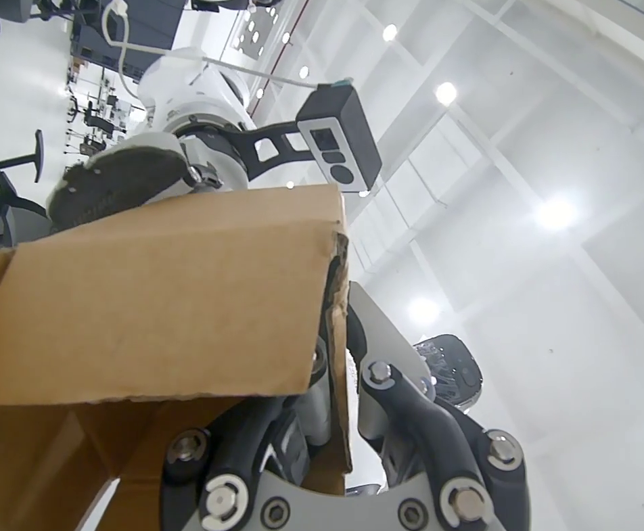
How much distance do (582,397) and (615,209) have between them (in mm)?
2486

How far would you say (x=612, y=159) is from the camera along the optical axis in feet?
12.91

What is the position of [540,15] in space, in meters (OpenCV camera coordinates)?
(3.190, -3.702, 4.532)

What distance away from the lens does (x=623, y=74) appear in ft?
12.80

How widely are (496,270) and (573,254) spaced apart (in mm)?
1041

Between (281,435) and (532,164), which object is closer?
(281,435)

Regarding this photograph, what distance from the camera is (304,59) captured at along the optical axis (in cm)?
752.9

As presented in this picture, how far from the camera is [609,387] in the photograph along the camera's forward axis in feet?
11.86

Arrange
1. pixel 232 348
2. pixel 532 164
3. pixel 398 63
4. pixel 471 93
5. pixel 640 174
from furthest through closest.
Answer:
pixel 398 63
pixel 471 93
pixel 532 164
pixel 640 174
pixel 232 348

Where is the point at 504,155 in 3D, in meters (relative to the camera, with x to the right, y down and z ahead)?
(2.821, -1.706, 4.899)

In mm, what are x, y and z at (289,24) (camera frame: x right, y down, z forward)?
(-714, -5326, 7376)

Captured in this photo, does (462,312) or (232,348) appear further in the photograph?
(462,312)

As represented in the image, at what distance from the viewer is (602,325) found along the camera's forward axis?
3776 mm

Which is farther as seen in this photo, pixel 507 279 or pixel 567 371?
pixel 507 279

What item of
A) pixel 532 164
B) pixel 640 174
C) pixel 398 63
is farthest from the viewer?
pixel 398 63

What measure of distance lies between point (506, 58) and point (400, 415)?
258.94 inches

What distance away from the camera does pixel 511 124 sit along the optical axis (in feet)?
15.80

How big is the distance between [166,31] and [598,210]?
6236mm

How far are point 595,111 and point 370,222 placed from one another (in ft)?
12.54

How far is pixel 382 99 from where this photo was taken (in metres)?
6.30

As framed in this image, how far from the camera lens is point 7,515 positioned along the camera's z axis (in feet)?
0.28

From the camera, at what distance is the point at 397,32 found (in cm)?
613.8

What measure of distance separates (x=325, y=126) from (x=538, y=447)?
552.2 cm
